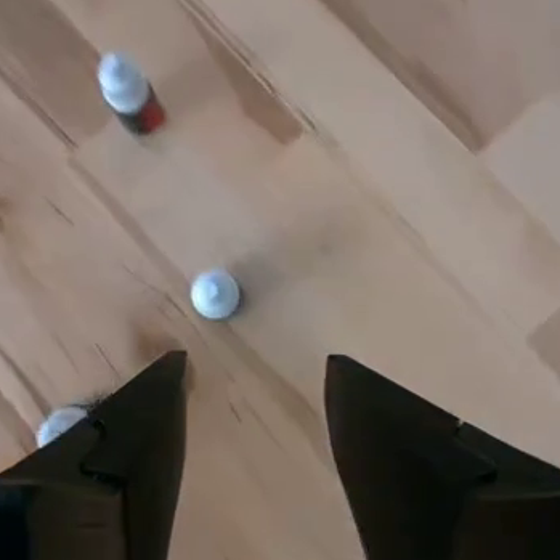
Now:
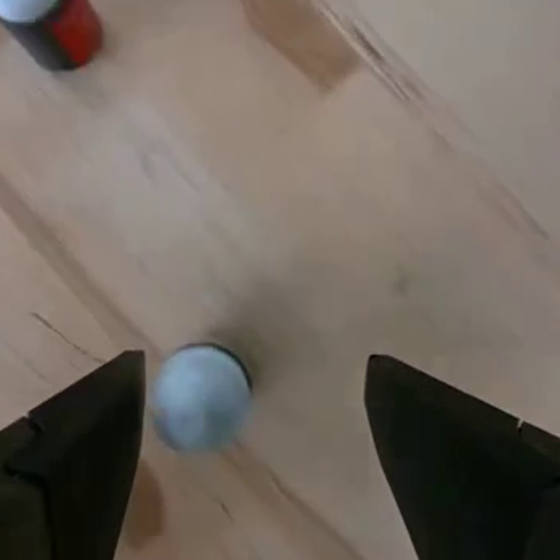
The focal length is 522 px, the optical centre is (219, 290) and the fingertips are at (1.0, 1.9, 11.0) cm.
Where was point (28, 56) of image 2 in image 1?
[122, 128]
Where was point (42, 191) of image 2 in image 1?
[130, 200]
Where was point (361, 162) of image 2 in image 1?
[305, 184]
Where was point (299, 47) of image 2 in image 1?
[270, 122]
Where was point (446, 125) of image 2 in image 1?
[352, 164]
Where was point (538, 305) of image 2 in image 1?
[405, 263]
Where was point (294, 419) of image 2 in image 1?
[268, 321]
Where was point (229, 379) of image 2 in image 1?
[230, 286]
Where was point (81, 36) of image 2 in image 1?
[153, 117]
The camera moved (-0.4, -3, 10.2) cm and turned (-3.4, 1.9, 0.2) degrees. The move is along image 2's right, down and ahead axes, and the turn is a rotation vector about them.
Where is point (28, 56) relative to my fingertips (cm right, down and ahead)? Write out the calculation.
In image 1: (122, 128)
Lens distortion: small
Corrected for the turn = (122, 128) rotated by (3.4, -1.9, -0.2) degrees = (101, 92)
Disparity in x = 101 - 28 = 73 px
Pixels from centre = 101 - 219 = -118 px
Depth = (focal length * move right - pixels from centre * move ahead) / disparity = (522 * (-0.4) - (-118) * 10.2) / 73 = (-208.8 - (-1203.6)) / 73 = 994.8 / 73 = 13.6 cm
Right of the camera = (x - centre x) * depth / focal length = (28 - 219) * 13.6 / 522 = -5.0 cm
Down from the camera = (y - centre y) * depth / focal length = (56 - 290) * 13.6 / 522 = -6.1 cm
From the fingertips = (right, down, depth) - fingertips = (-5.0, -6.1, 13.6) - (1.0, 1.9, 11.0) = (-6.0, -8.0, 2.6) cm
Between the fingers? no
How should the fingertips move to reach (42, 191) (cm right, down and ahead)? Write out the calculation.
In image 1: (130, 200)
Lens distortion: small
Corrected for the turn = (130, 200) rotated by (3.4, -1.9, -0.2) degrees = (111, 167)
Disparity in x = 111 - 42 = 69 px
Pixels from centre = 111 - 219 = -108 px
Depth = (focal length * move right - pixels from centre * move ahead) / disparity = (522 * (-0.4) - (-108) * 10.2) / 69 = (-208.8 - (-1101.6)) / 69 = 892.8 / 69 = 12.9 cm
Right of the camera = (x - centre x) * depth / focal length = (42 - 219) * 12.9 / 522 = -4.4 cm
Down from the camera = (y - centre y) * depth / focal length = (191 - 290) * 12.9 / 522 = -2.4 cm
From the fingertips = (right, down, depth) - fingertips = (-4.4, -2.4, 12.9) - (1.0, 1.9, 11.0) = (-5.4, -4.3, 1.9) cm
Between the fingers? no
